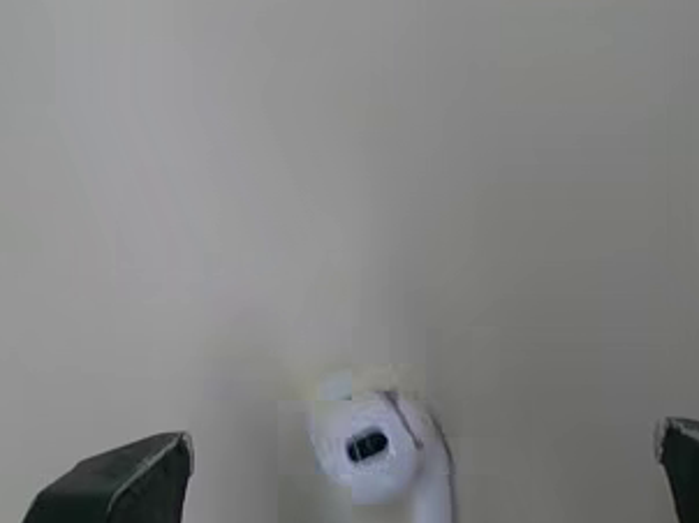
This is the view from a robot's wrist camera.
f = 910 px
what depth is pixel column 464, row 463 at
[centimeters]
13.0 centimeters
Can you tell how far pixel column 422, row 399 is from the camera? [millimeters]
129 millimeters
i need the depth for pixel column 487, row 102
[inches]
5.0 inches
